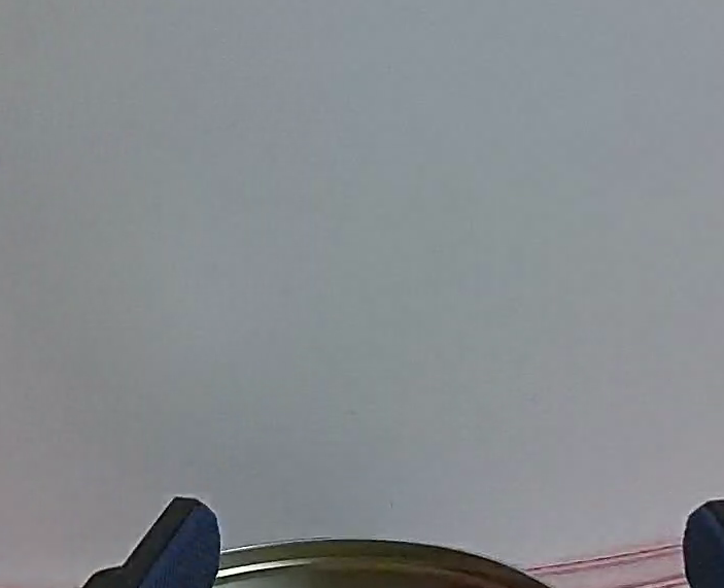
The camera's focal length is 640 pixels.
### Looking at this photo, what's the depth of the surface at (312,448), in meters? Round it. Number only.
0.37

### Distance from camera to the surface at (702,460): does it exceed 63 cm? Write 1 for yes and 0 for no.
0

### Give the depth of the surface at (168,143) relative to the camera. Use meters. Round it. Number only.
0.35

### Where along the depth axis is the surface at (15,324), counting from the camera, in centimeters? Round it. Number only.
38

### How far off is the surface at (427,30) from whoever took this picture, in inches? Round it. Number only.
12

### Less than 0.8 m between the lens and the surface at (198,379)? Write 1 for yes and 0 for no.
1

